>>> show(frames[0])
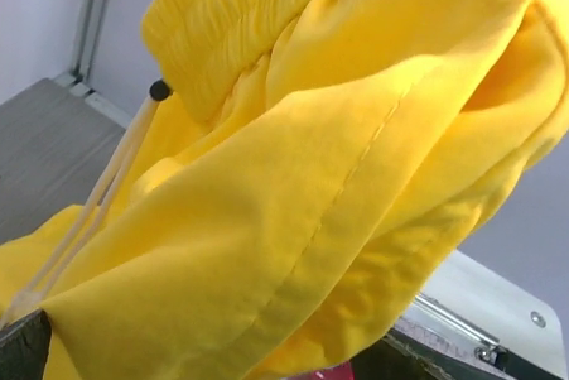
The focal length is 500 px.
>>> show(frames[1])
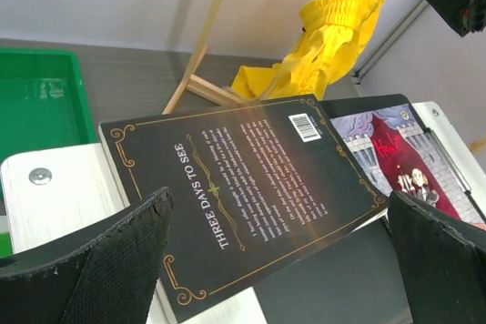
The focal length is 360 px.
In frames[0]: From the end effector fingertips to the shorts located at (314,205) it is 68 mm.
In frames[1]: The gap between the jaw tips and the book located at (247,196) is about 123 mm.
